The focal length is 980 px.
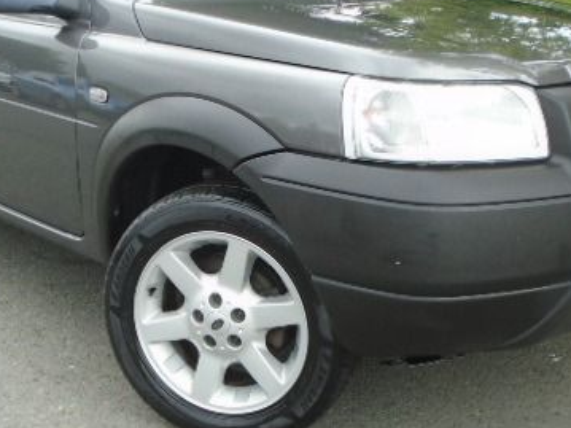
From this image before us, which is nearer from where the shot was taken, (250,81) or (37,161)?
(250,81)

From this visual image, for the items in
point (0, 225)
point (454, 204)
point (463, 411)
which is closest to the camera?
point (454, 204)

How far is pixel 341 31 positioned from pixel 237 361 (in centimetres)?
106

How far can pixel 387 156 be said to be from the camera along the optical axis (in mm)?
2579

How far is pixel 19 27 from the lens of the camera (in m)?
3.59

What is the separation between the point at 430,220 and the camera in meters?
2.51

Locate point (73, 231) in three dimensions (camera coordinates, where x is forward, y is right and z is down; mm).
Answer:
(3539, -763, 63)

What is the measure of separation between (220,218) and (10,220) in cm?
131

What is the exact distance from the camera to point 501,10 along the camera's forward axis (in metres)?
3.42

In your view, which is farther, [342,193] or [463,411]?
[463,411]

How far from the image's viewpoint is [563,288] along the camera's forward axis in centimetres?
263

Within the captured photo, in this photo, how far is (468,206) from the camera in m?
2.51

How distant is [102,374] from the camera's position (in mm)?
3621

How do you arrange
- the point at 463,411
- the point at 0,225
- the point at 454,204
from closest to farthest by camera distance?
the point at 454,204 < the point at 463,411 < the point at 0,225

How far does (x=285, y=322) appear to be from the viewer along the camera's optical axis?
291cm

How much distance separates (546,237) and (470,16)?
3.28ft

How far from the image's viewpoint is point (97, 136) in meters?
3.26

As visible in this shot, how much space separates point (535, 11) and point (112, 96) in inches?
59.2

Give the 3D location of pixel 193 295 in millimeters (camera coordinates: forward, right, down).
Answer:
(3072, -287, 252)

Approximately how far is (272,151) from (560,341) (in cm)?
179

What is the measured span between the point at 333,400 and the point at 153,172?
1.00 m

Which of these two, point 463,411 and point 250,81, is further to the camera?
point 463,411

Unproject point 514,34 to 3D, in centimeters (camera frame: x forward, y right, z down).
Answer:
(301, 70, -55)
